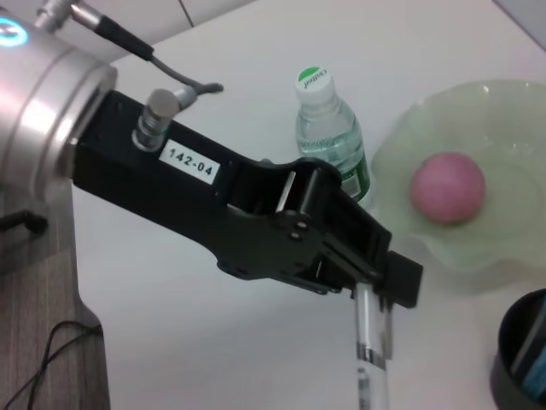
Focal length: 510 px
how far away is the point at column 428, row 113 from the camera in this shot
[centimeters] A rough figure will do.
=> The camera is 53cm from the point at column 428, row 113.
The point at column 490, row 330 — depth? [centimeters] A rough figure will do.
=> The point at column 490, row 330 sits about 44cm away.
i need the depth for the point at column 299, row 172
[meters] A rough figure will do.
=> 0.24m, roughly.
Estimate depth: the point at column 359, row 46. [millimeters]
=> Somewhere near 684mm.
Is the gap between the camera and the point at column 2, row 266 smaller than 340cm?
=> Yes
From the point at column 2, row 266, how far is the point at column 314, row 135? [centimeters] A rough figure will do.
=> It comes to 150cm.
